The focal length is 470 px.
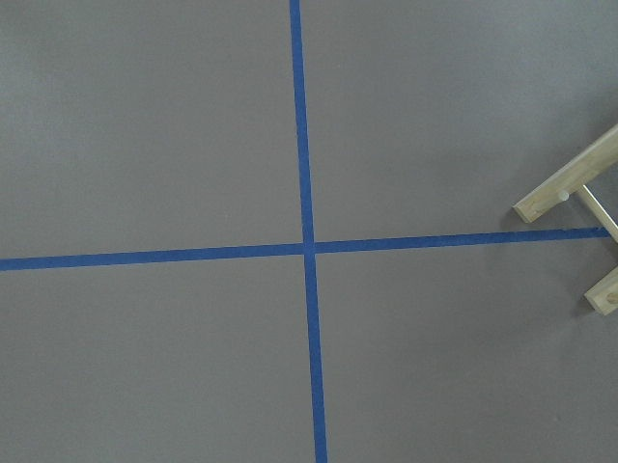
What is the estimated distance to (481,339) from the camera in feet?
1.321

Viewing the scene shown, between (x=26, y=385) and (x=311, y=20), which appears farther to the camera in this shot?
(x=311, y=20)

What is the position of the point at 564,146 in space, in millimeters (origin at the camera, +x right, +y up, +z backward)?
(196, 78, -434)

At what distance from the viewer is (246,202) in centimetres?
40.7

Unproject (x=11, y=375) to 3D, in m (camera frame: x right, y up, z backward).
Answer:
(-0.271, -0.115, -0.373)

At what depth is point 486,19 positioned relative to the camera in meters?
0.447

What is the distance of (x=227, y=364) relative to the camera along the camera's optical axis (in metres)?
0.386

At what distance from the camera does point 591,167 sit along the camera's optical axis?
36.8cm

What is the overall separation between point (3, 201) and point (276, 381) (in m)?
0.275

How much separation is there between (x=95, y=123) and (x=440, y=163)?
0.304m

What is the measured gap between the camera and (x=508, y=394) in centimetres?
39.7

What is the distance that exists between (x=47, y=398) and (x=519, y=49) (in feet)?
1.670

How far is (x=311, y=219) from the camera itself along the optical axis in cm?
40.8

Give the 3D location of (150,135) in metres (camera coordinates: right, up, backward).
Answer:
(-0.175, 0.083, -0.409)

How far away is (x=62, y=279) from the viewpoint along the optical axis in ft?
1.268

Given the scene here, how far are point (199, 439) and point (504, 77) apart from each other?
1.353ft

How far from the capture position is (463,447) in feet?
1.276

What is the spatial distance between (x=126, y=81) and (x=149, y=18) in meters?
0.063

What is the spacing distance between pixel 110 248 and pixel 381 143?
0.814 feet
